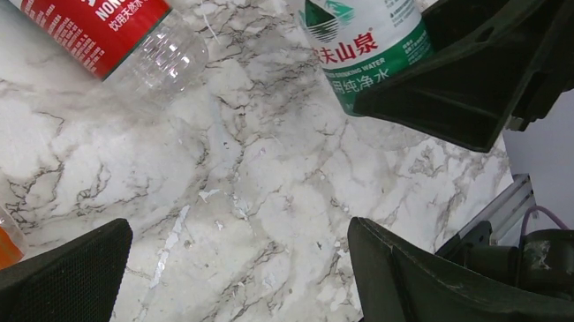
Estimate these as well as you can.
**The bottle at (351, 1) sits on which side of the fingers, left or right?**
Right, judging by the image.

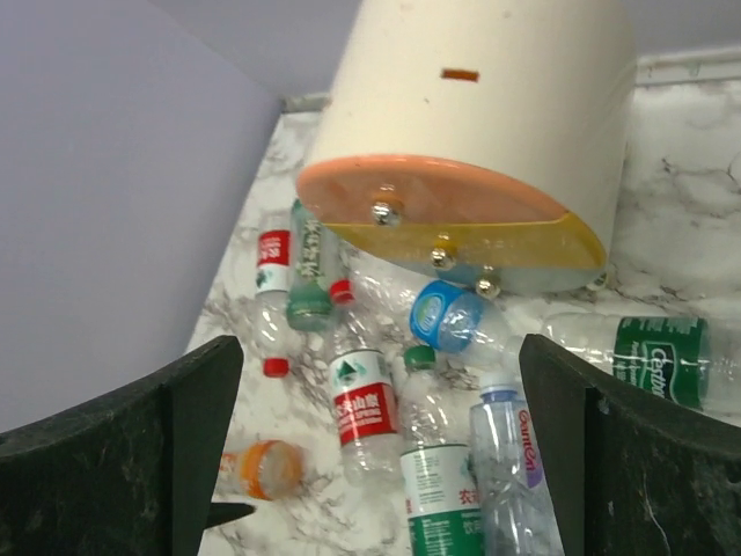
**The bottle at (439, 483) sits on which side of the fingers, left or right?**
Right, judging by the image.

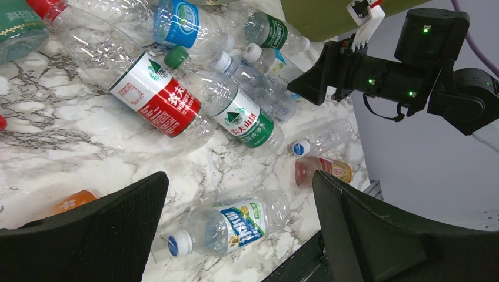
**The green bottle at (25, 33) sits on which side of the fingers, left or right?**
Left, judging by the image.

